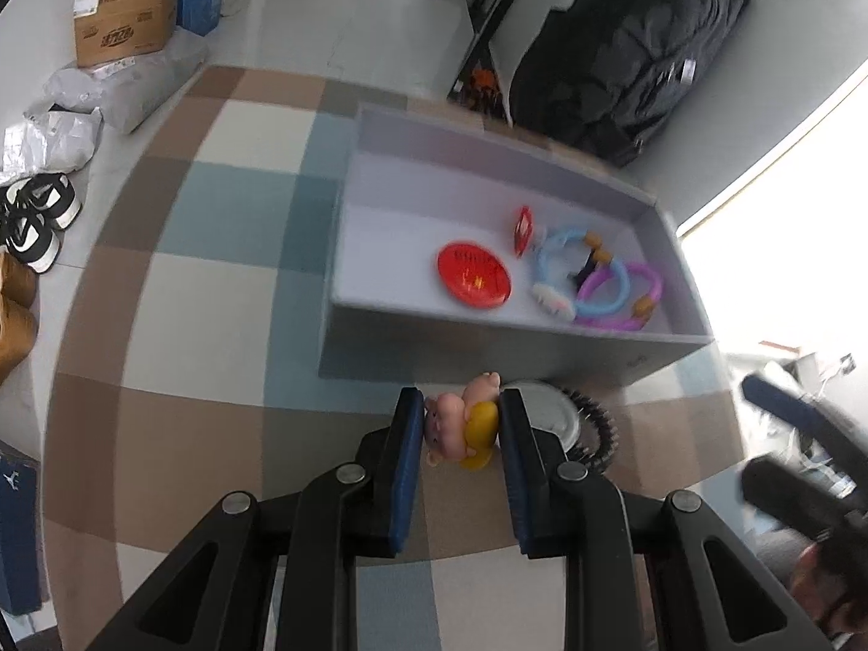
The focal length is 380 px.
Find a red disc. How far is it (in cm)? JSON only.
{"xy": [470, 270], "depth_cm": 19.4}
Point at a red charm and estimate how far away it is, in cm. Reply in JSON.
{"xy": [525, 223], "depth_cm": 20.6}
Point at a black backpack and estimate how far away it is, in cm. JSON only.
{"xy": [607, 68], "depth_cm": 38.8}
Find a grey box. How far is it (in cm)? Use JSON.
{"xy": [426, 184], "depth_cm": 18.5}
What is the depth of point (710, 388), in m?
0.246
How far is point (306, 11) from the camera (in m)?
1.038
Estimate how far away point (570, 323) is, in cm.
20.5
